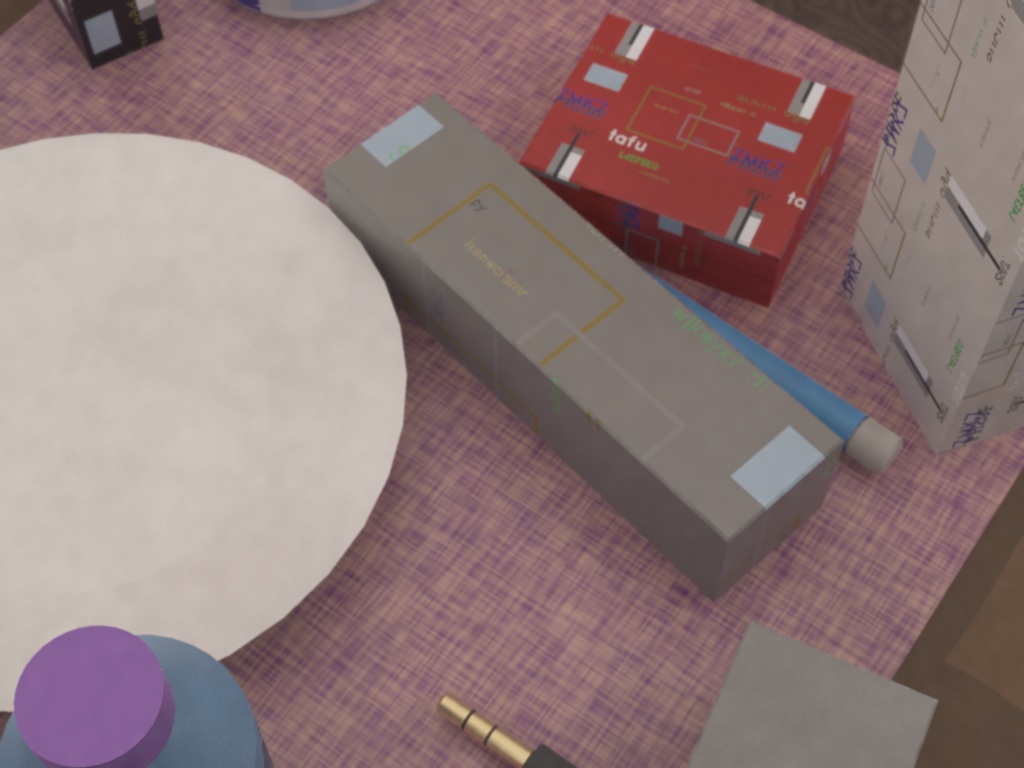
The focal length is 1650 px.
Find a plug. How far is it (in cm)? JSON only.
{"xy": [498, 736], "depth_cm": 44.3}
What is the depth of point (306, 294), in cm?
51.3
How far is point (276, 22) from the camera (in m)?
0.591
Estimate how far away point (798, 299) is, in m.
0.527
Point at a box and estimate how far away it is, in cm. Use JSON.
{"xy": [584, 346], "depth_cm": 47.0}
